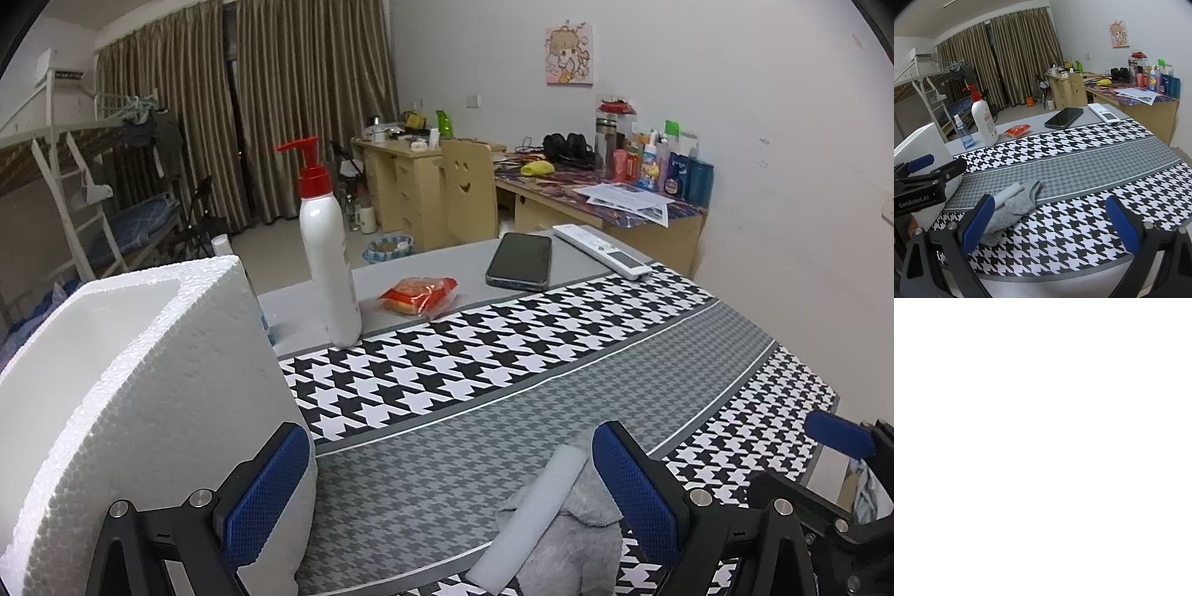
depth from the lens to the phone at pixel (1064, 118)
45.2 centimeters
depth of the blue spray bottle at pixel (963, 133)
42.8 centimeters
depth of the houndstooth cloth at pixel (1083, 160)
28.6 centimeters
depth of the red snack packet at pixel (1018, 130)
41.9 centimeters
